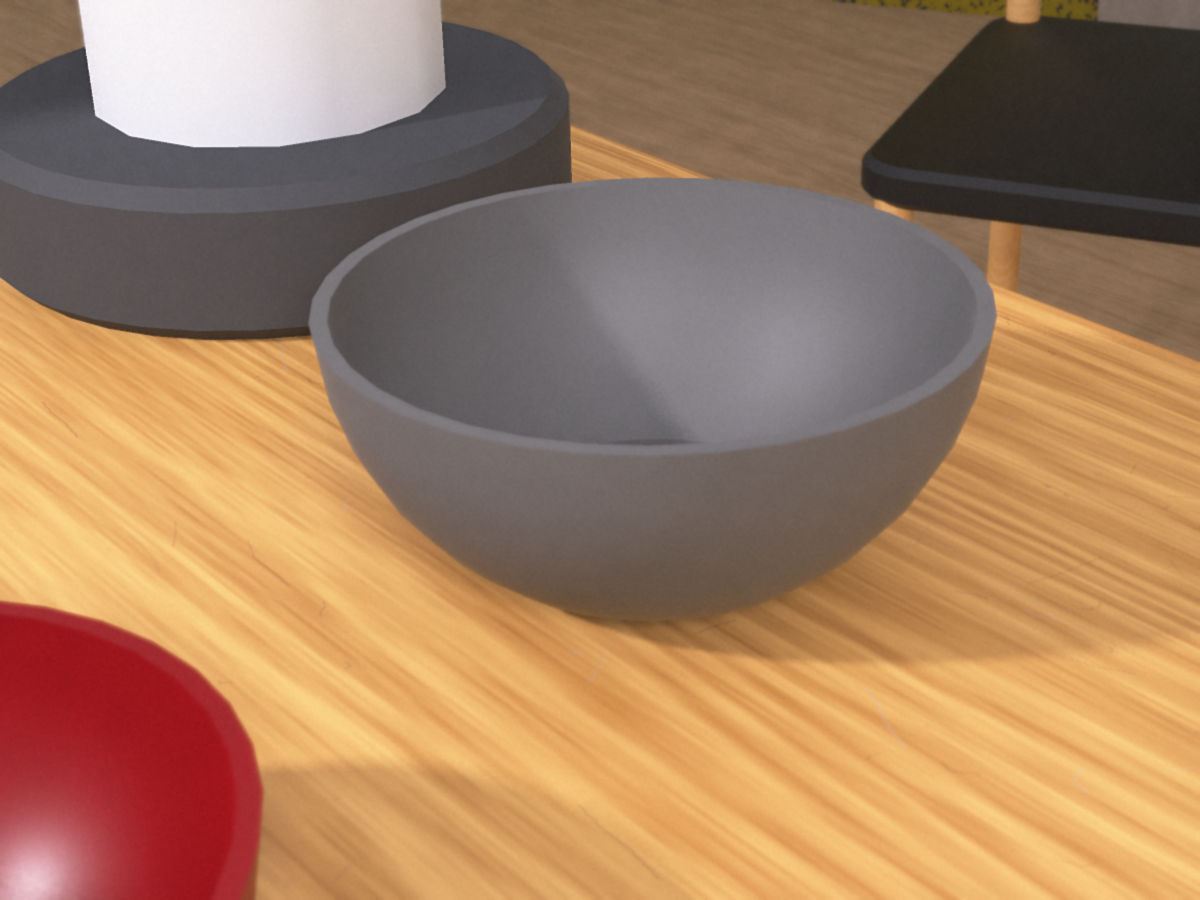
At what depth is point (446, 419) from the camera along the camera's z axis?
11.47 inches

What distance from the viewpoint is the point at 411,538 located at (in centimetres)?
35.6

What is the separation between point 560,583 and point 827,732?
46mm

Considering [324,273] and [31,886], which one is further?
[324,273]

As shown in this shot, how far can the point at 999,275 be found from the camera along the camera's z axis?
1.792m

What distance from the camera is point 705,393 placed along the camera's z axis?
0.378 metres

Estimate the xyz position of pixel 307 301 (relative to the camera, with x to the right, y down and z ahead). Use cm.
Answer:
(-6.3, -3.2, 42.6)

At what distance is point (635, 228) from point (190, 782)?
0.168 m

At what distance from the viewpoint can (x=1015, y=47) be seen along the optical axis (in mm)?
1621

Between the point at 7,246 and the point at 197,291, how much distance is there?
0.054 meters

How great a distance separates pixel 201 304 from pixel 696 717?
0.172 meters

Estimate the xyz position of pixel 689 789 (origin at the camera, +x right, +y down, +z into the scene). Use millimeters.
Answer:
(13, 50, 290)

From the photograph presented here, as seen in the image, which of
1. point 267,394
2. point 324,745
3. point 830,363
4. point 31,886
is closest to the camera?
point 31,886

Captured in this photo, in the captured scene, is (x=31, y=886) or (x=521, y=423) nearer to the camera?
(x=31, y=886)

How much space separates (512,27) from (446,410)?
10.105 ft

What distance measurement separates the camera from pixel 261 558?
35.1cm

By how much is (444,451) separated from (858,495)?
0.062 m

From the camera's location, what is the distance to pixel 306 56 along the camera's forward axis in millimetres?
434

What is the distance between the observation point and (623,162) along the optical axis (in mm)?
528

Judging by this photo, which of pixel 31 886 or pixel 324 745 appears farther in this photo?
pixel 324 745

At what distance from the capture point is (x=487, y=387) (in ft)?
1.215

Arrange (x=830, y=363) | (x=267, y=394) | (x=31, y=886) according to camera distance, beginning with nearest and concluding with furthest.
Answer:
(x=31, y=886), (x=830, y=363), (x=267, y=394)

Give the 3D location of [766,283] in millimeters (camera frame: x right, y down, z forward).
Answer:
(32, -32, 376)
